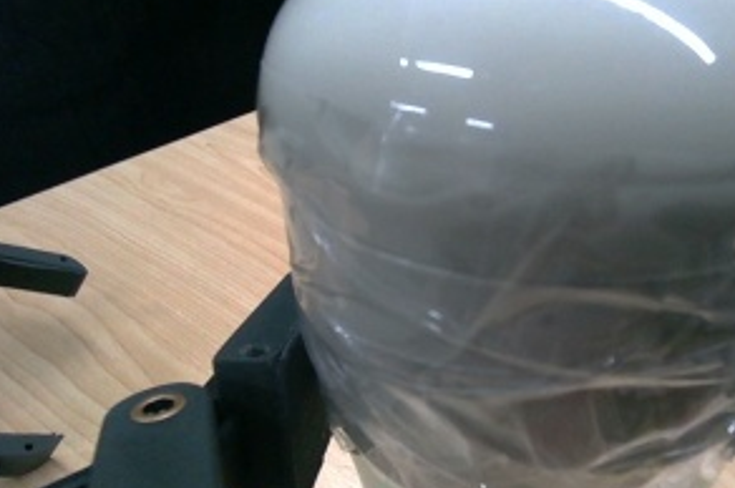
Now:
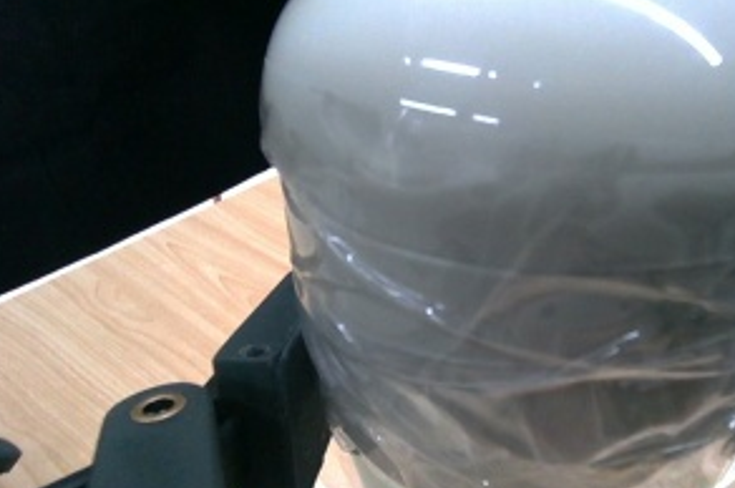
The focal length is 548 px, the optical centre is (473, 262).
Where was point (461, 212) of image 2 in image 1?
moved
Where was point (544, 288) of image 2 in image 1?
moved
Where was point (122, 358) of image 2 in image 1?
[170, 227]
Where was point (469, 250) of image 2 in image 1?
moved
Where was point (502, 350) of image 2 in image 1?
moved
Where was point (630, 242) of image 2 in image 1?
moved
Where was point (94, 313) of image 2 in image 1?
[141, 195]
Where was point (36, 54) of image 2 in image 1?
[68, 9]
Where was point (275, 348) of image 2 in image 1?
on the gripper
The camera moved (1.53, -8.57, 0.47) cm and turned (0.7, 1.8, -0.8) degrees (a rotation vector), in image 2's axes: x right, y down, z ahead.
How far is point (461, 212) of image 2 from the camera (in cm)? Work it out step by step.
Match in image 1: it moved, so can't triangulate
Depth ≈ 5.2 cm
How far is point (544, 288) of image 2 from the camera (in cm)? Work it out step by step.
Match in image 1: it moved, so can't triangulate
Depth ≈ 5.4 cm
